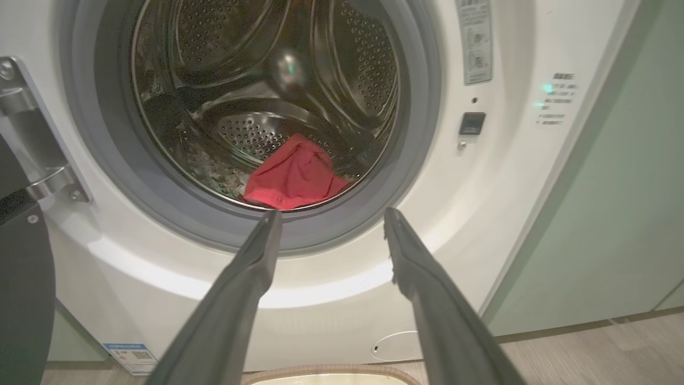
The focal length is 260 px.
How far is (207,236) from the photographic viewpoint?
0.997 feet

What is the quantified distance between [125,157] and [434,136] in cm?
30.2

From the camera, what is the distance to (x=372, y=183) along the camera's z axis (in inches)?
12.21

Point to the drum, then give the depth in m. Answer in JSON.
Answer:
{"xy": [256, 81], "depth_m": 0.545}

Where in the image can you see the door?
[21,299]

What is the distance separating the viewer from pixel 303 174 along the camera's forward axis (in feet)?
1.420

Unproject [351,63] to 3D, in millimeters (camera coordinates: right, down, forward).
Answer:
(22, -245, 531)

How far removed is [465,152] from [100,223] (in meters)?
0.398

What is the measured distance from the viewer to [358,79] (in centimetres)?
54.8

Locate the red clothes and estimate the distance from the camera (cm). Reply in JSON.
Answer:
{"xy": [294, 173], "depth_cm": 43.1}

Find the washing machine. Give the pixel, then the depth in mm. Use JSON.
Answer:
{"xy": [508, 187], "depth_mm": 276}

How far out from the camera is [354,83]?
55.1cm

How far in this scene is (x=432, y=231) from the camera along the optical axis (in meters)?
0.317

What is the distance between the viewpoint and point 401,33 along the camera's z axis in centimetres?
20.6

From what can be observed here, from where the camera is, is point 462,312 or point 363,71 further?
point 363,71

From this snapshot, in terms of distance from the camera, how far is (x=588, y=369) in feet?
1.622

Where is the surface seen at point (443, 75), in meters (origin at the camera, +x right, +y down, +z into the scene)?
(0.090, -0.095, 0.228)

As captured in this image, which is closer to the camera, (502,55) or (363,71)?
(502,55)

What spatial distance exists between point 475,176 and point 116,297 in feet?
1.518

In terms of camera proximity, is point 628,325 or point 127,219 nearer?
point 127,219

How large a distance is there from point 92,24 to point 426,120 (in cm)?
27.7
